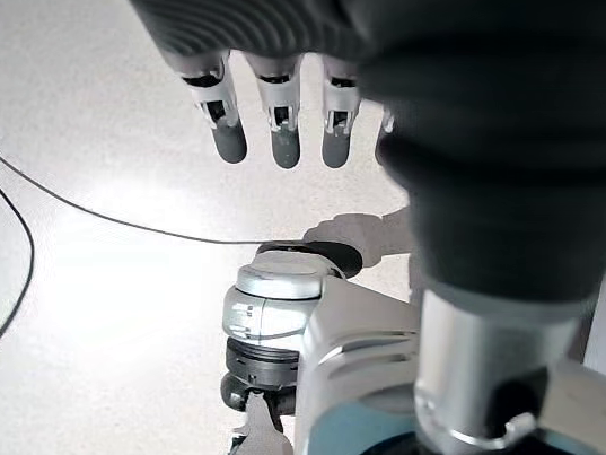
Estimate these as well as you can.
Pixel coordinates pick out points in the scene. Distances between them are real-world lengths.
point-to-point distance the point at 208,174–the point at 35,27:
0.36 m
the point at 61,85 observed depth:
0.60 m
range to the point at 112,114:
0.61 m
